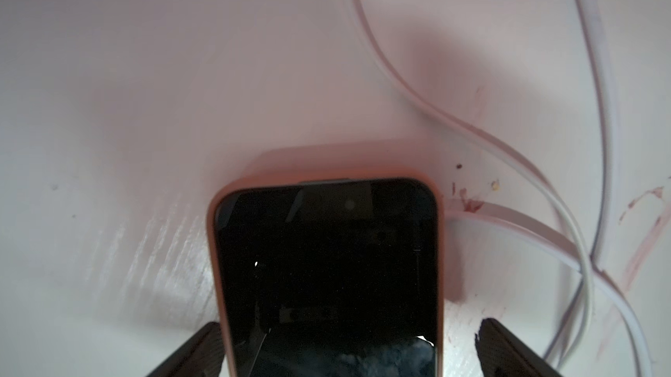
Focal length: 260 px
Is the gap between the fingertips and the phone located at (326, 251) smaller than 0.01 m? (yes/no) no
